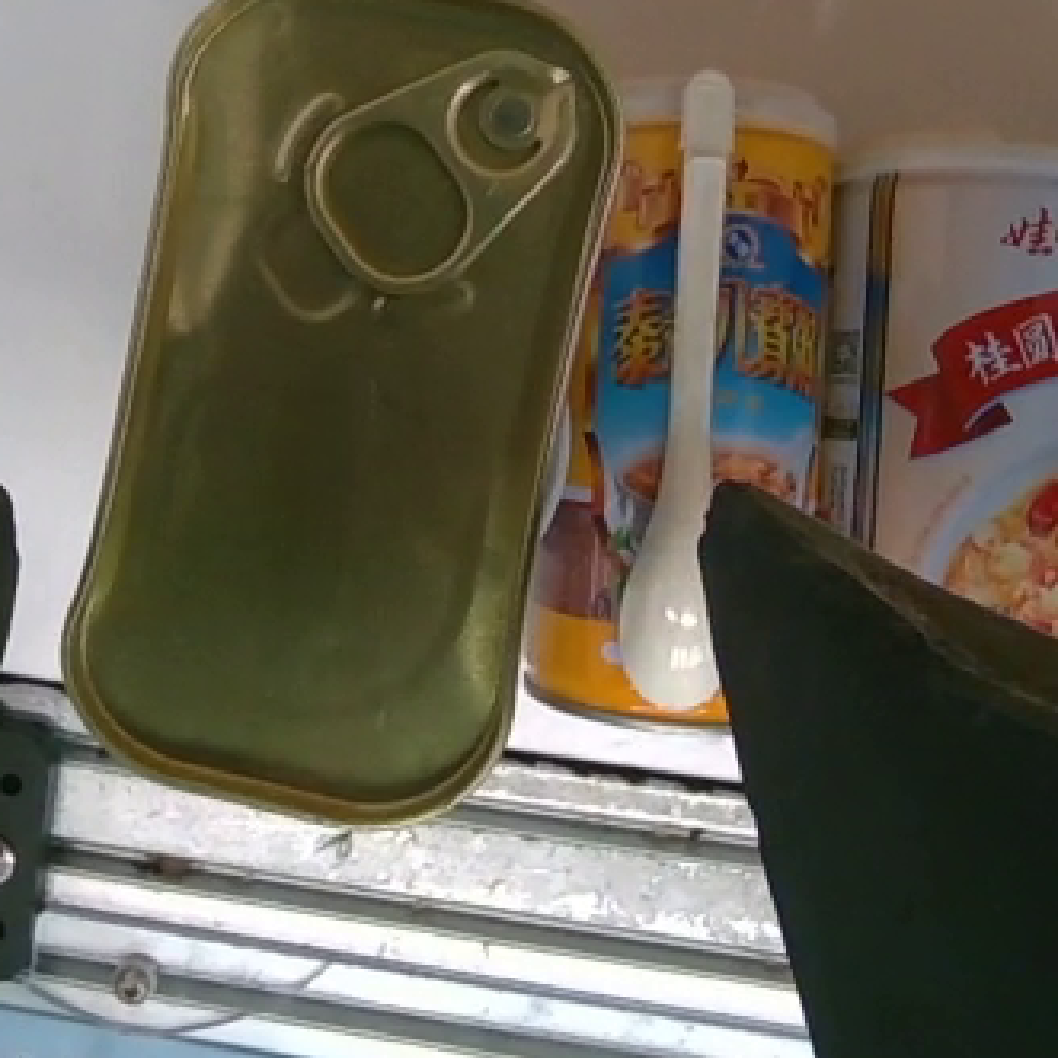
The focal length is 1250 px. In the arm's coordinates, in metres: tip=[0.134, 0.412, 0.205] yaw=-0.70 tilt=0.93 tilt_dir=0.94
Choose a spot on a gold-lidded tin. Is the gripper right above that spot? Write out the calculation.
Gold-lidded tin: pixel (292, 628)
Going straight down, the gripper lands at: (356, 503)
Gap right in the image ≈ -0.008 m
Gap up in the image ≈ -0.014 m
Image right, in the arm's axes = (cos(yaw), sin(yaw)) = (cos(-0.70), sin(-0.70)) = (0.765, -0.644)
Image up, in the arm's axes = (-sin(yaw), cos(yaw)) = (0.644, 0.765)
Move = gap right · image right + gap up · image up = -0.008 · (0.765, -0.644) + (-0.014) · (0.644, 0.765) = (-0.015, -0.006) m
New position = tip + move = (0.134, 0.412) + (-0.015, -0.006) = (0.119, 0.406) m
Distance to move = √((-0.015)² + (-0.006)²) = 0.016 m
Lined up (within 0.02 m)? 0.016 < 0.02, so yes
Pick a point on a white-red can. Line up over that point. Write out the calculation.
White-red can: pixel (970, 404)
Going straight down, the gripper lands at: (356, 503)
Gap right in the image ≈ 0.122 m
Gap up in the image ≈ 0.012 m
Image right, in the arm's axes = (cos(yaw), sin(yaw)) = (cos(-0.70), sin(-0.70)) = (0.765, -0.644)
Image up, in the arm's axes = (-sin(yaw), cos(yaw)) = (0.644, 0.765)
Move = gap right · image right + gap up · image up = 0.122 · (0.765, -0.644) + 0.012 · (0.644, 0.765) = (0.101, -0.069) m
New position = tip + move = (0.134, 0.412) + (0.101, -0.069) = (0.235, 0.343) m
Distance to move = √(0.101² + (-0.069)²) = 0.122 m
Already lined up (within 0.02 m)? 0.122 ≥ 0.02, so no
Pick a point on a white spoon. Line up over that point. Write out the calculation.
White spoon: pixel (663, 618)
Going straight down, the gripper lands at: (356, 503)
Gap right in the image ≈ 0.054 m
Gap up in the image ≈ -0.033 m
Image right, in the arm's axes = (cos(yaw), sin(yaw)) = (cos(-0.70), sin(-0.70)) = (0.765, -0.644)
Image up, in the arm's axes = (-sin(yaw), cos(yaw)) = (0.644, 0.765)
Move = gap right · image right + gap up · image up = 0.054 · (0.765, -0.644) + (-0.033) · (0.644, 0.765) = (0.020, -0.060) m
New position = tip + move = (0.134, 0.412) + (0.020, -0.060) = (0.154, 0.352) m
Distance to move = √(0.020² + (-0.060)²) = 0.063 m
Already lined up (within 0.02 m)? 0.063 ≥ 0.02, so no
